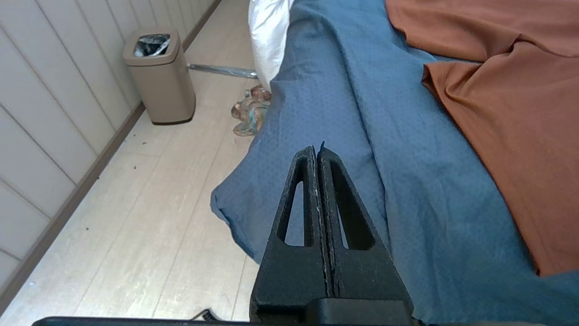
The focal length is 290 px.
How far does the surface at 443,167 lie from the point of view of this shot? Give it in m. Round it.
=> approx. 0.33 meters
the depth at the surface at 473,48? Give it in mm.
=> approx. 414 millimeters
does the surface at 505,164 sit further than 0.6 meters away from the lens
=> no
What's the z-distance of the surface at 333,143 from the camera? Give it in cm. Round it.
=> approx. 36 centimeters
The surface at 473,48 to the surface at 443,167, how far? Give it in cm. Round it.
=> approx. 21 centimeters
